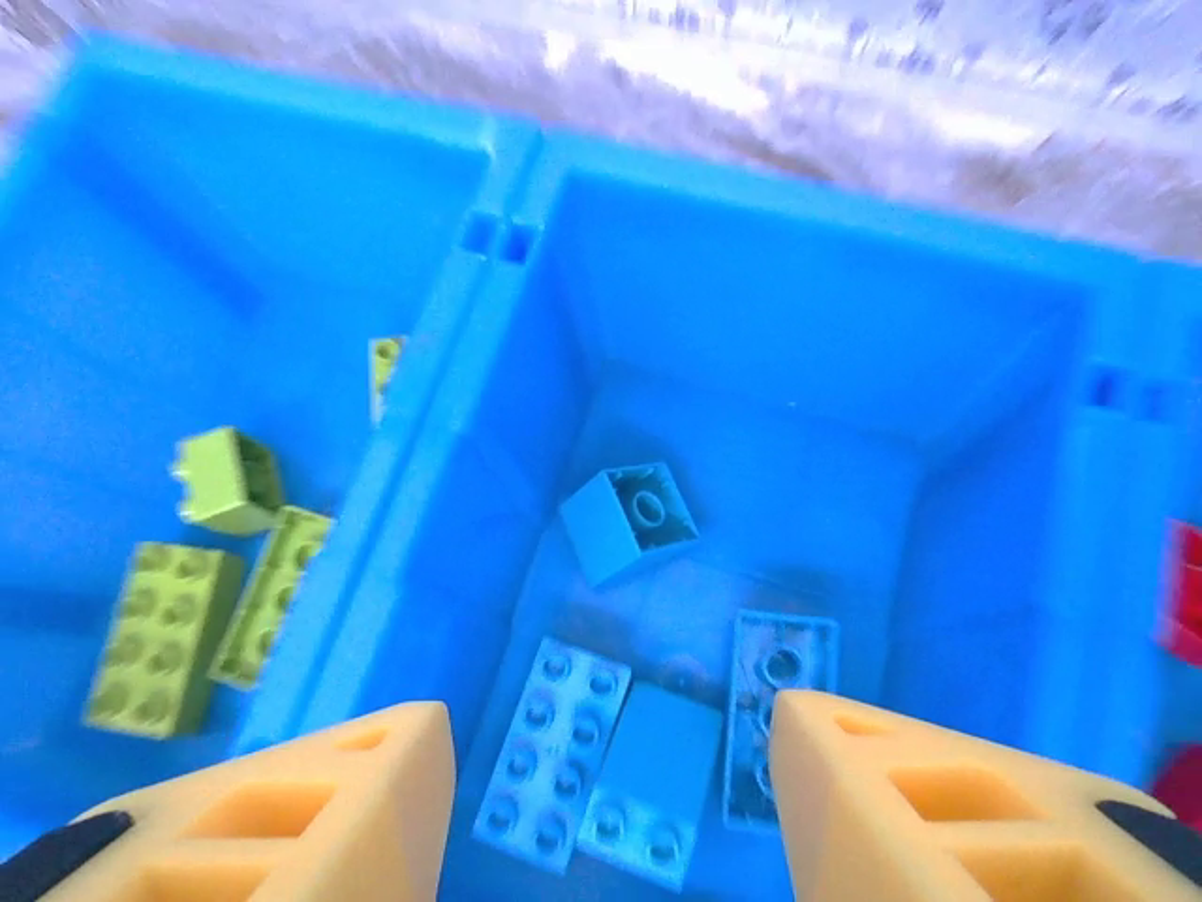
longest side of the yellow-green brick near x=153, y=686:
0.063 m.
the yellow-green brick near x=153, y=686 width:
0.037 m.
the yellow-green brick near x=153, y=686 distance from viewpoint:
0.248 m.
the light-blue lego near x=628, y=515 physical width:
0.042 m.
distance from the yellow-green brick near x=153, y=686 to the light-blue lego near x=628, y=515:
0.172 m.
